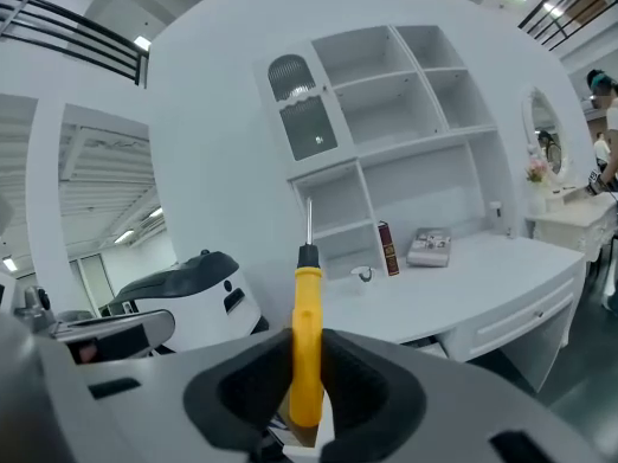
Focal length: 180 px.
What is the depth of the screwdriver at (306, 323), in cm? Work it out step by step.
Actual size ≈ 1.9 cm
Opposite edges: (291, 323), (322, 323)
Size in the image = 322 − 291 = 31 px
Depth = focal length × actual size / size in the image = 180 × 1.9 / 31 = 11.0 cm
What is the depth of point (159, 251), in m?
3.784
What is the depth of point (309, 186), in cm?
88.0
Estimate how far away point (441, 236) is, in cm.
73.0
